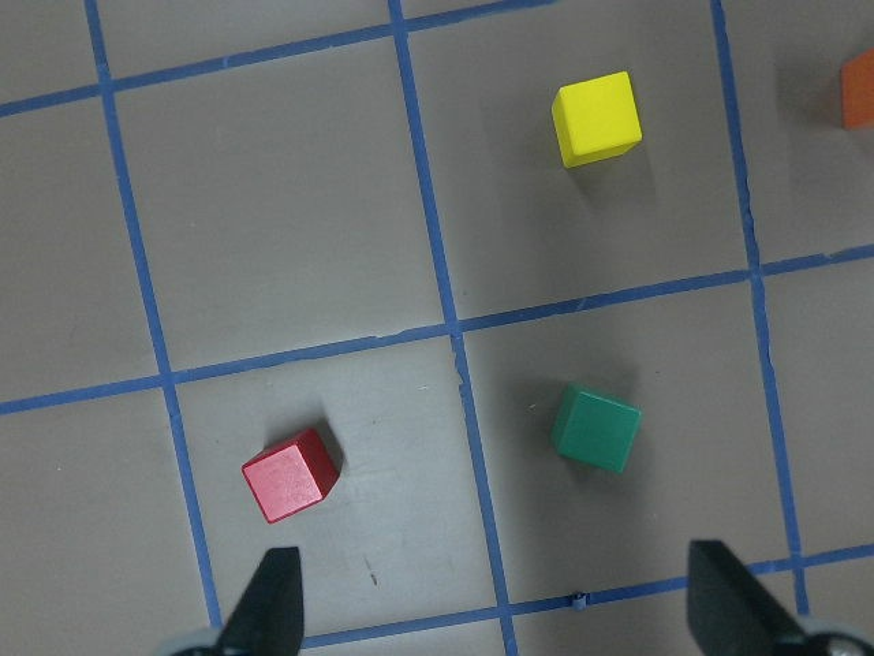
Q1. For alignment with the red block at column 292, row 474, what lateral step should the arm take (cm)? Use a full sentence.
A1. Centering the tool tip on the red block at column 292, row 474 calls for a sideways translation of 12.2 cm to the left.

Q2. How far is the red block at column 292, row 474 from me, looking through this camera (cm)? Use a full sentence.
A2. From the viewpoint of this photo, the red block at column 292, row 474 is 46.8 cm away.

